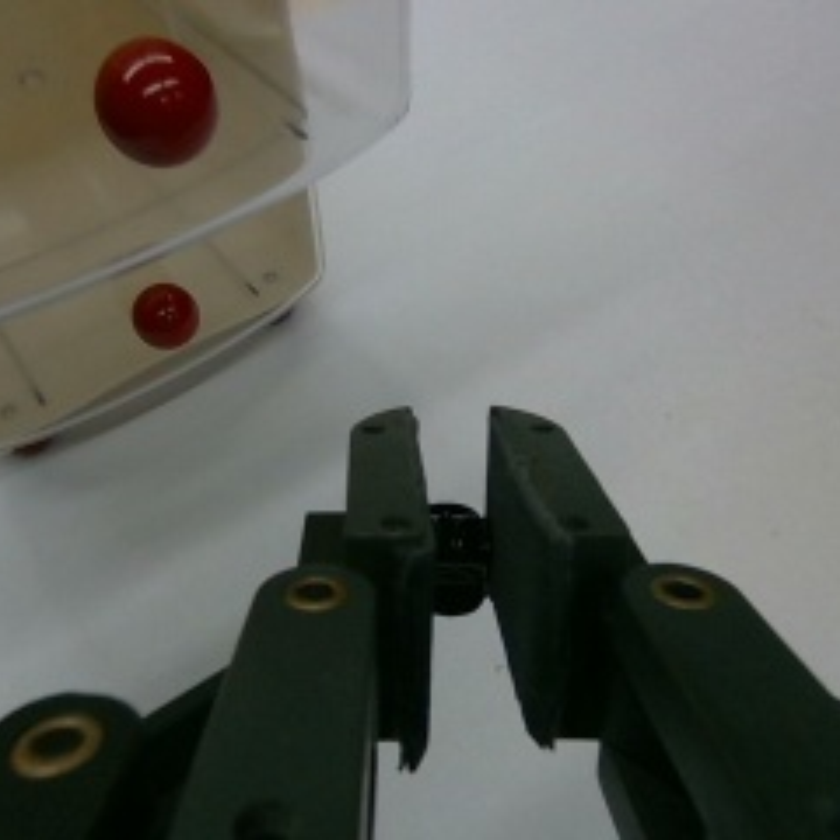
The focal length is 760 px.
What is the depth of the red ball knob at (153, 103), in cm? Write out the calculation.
Actual size ≈ 1.6 cm
Opposite edges: (96, 103), (215, 103)
Size in pixels = 215 - 96 = 119 px
Distance = focal length · actual size / size in pixels = 760 · 1.6 / 119 = 10.2 cm
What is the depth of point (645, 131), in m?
0.349
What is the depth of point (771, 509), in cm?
22.8
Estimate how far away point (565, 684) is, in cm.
8.0
